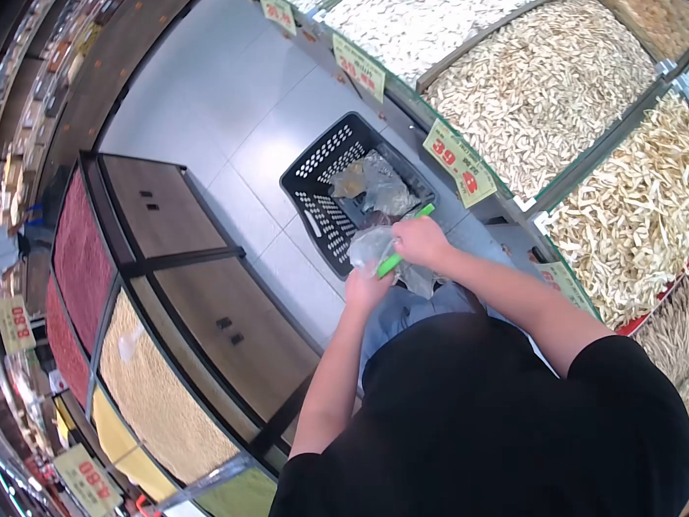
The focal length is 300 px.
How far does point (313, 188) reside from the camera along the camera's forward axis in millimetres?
1258

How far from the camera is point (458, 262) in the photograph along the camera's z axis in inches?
19.89

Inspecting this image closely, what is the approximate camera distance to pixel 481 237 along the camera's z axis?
4.401ft

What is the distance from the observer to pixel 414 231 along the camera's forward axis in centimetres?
58.6

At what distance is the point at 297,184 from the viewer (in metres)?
1.110

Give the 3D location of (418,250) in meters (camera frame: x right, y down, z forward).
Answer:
(0.141, -0.016, 0.564)

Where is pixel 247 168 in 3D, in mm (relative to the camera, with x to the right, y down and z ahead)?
(-595, -541, 1704)

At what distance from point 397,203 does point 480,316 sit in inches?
33.78

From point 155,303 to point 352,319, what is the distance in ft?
2.568

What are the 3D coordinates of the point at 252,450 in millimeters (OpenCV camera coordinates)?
(-304, 566, 748)

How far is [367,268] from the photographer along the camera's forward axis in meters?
0.602

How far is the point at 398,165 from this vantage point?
130.4 cm

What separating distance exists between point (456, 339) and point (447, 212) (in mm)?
980

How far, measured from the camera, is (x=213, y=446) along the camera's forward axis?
80.0 cm

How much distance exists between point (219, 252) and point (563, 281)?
4.754 feet

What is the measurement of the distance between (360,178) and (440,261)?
871 millimetres

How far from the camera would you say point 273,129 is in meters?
1.660
